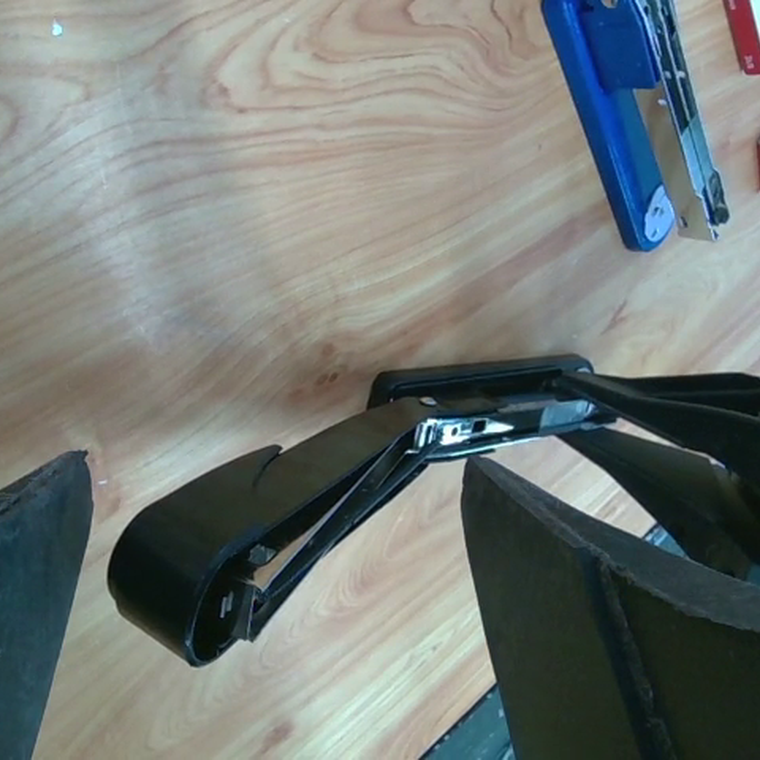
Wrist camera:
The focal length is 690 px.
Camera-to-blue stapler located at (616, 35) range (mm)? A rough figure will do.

242

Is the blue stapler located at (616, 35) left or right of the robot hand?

right

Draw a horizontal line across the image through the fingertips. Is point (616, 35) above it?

yes

